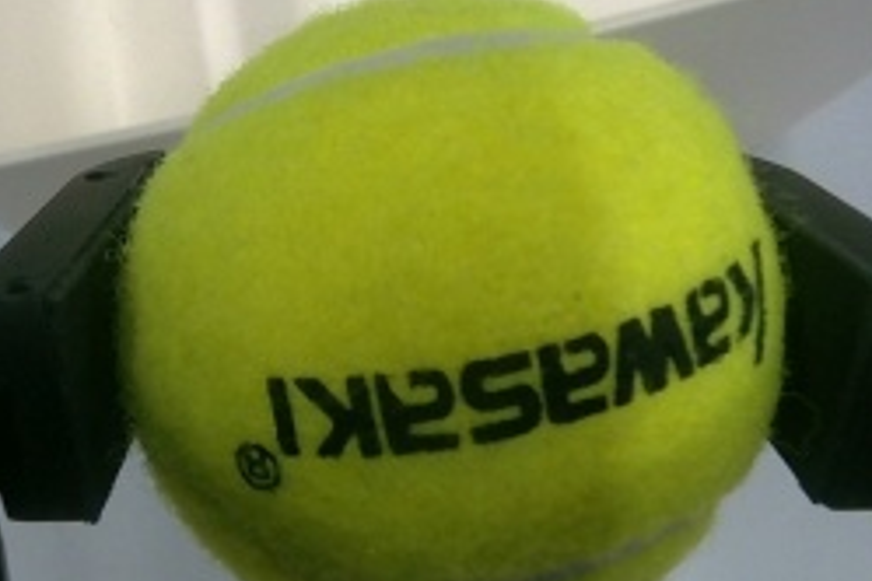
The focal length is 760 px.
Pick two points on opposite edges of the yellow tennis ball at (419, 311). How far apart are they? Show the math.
Real size ≈ 6.6 cm
Edge pixels: (127, 311), (782, 311)
Size in the image = 782 − 127 = 655 px
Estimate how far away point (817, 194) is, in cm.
9.2
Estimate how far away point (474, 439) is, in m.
0.064
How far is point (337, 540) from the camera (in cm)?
6.8
